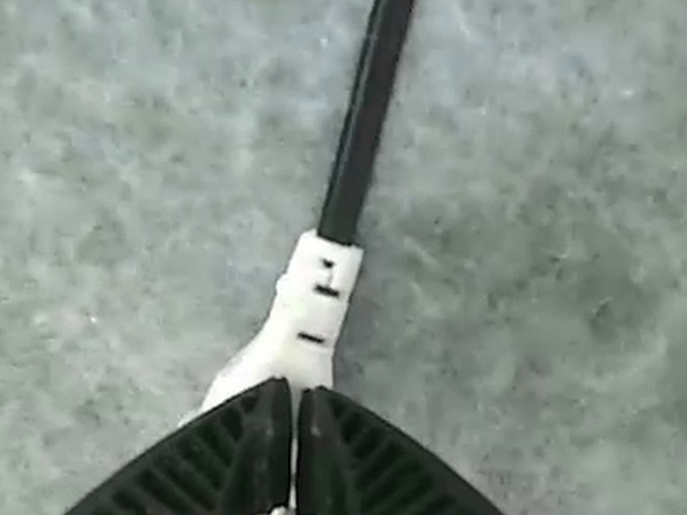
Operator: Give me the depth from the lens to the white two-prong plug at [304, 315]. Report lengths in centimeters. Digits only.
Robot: 12.5
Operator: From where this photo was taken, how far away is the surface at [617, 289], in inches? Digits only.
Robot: 4.9
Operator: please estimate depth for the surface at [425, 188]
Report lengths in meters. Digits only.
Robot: 0.122
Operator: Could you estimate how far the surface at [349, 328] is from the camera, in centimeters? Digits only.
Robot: 12.8
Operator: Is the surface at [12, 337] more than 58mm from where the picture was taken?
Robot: Yes
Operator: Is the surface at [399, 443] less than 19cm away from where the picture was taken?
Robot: Yes
